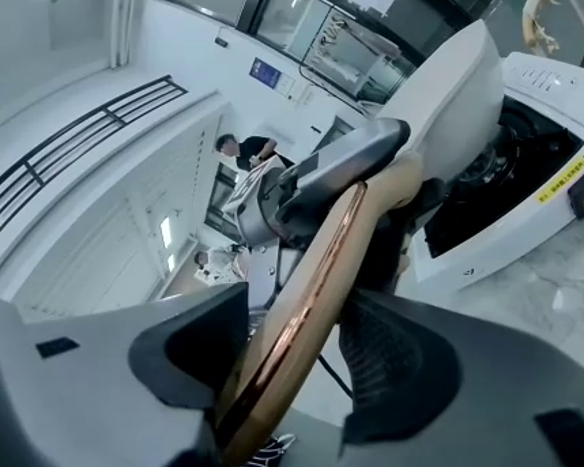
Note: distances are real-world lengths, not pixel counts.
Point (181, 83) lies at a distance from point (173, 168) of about five feet.
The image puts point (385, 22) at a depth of five feet.
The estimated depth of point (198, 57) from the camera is seven feet.
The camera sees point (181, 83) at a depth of eight feet.
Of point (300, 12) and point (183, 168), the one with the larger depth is point (183, 168).
